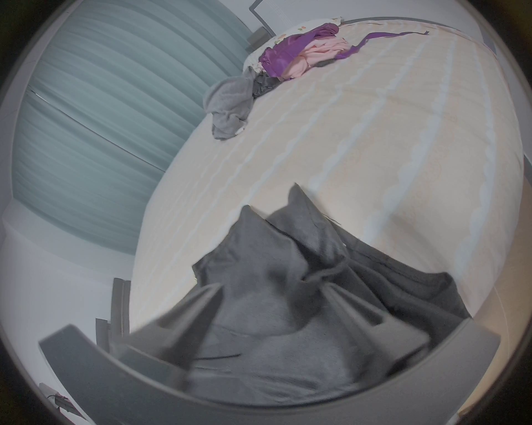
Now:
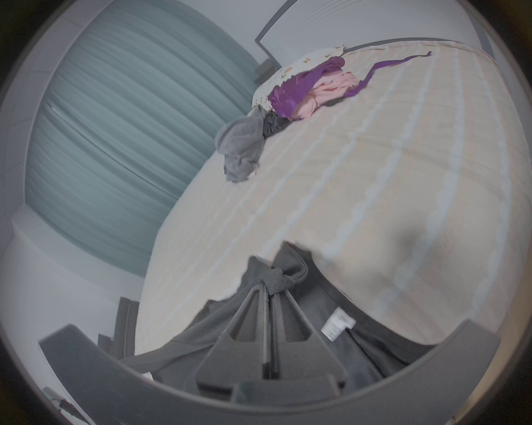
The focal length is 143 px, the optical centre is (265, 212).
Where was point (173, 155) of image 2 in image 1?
[160, 126]
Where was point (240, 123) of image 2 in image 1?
[229, 82]
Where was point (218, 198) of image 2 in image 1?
[206, 158]
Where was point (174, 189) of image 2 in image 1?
[163, 162]
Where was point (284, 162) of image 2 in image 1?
[272, 115]
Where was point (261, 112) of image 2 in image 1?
[252, 73]
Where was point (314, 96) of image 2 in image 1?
[305, 57]
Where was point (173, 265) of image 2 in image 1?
[163, 230]
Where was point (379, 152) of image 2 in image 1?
[365, 99]
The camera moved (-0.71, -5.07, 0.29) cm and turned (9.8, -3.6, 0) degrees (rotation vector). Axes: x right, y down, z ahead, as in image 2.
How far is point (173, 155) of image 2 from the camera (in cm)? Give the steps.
Same point in image 1: (160, 126)
Lens distortion: too large to triangulate
Depth by eye ≈ 125.6 cm
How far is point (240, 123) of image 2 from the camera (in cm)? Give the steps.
Same point in image 1: (229, 82)
Lens distortion: too large to triangulate
Depth by eye ≈ 40.2 cm
